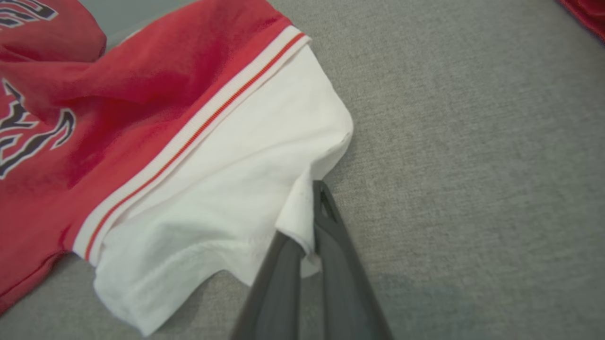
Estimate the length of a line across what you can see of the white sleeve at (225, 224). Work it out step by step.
Actual size ≈ 12.7 cm
Endpoints: (124, 319), (347, 111)
Size in the image = √((347 − 124)² + (319 − 111)²) = 305 px
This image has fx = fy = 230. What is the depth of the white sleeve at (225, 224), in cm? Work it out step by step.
Depth = focal length × actual size / size in the image = 230 × 12.7 / 305 = 9.6 cm
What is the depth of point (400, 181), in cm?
9.8
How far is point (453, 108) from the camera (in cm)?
10.5
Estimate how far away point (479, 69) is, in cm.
11.1
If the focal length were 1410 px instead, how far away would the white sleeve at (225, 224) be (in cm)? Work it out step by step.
Depth = focal length × actual size / size in the image = 1410 × 12.7 / 305 = 58.7 cm
